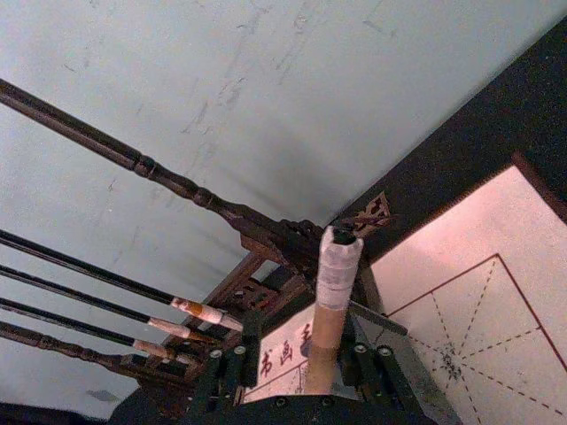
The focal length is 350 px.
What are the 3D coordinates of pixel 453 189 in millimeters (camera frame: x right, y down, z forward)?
(134, -18, 272)

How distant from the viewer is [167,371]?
1.254 feet

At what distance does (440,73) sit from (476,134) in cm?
6.0

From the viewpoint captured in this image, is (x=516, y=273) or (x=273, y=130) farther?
(x=273, y=130)

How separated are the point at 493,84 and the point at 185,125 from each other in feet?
0.878

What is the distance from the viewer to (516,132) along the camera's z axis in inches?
9.76

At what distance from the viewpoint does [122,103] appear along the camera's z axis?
30.6 cm

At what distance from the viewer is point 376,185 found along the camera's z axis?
357 mm

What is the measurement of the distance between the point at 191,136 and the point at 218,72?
0.069m

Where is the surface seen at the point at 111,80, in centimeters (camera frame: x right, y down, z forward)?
(-14.3, -11.2, 29.2)

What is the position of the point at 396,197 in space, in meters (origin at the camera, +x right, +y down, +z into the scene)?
(0.106, -0.014, 0.322)

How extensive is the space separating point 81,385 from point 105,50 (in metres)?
0.737

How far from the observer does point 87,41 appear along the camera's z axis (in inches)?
10.64

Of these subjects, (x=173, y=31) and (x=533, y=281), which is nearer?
(x=533, y=281)

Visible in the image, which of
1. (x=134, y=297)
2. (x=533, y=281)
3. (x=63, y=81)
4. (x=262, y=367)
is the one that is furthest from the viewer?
(x=134, y=297)

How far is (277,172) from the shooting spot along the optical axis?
0.359 m

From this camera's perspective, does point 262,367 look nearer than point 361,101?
No

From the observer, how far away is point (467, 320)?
215 millimetres

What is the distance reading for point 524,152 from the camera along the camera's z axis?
23.5cm

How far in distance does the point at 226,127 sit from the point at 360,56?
0.132 meters

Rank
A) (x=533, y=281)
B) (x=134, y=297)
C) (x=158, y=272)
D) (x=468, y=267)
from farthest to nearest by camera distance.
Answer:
(x=134, y=297), (x=158, y=272), (x=468, y=267), (x=533, y=281)

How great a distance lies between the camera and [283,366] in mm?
348

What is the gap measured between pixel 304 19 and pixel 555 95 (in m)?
0.184
